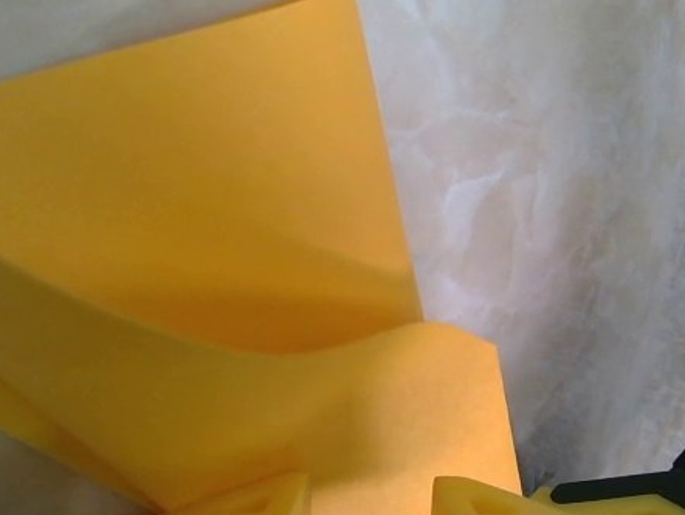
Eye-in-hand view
Q: Compute the depth of the spot at (656, 447) in camera coordinates. No need to be exact.
A: 282 millimetres
Q: Compute the depth of the spot at (295, 193) in camera coordinates. No need to be exact.
A: 85 millimetres
Q: Compute the depth of the spot at (530, 380) in camera coordinates. No need to be exact.
A: 159 millimetres
Q: Compute the depth of the spot at (327, 95) in camera coordinates. No need to be exact.
A: 86 millimetres
Q: Compute the depth of the spot at (636, 397) in camera coordinates. No need to be exact.
A: 239 millimetres
Q: Compute the depth of the spot at (628, 489) in camera coordinates. No need to be exact.
A: 130 millimetres
Q: Need depth of the spot at (157, 258) from the camera. No need to be exact.
A: 72 millimetres
Q: The spot at (327, 95) is how far from the spot at (295, 193)? No need to be exact.
A: 15 millimetres
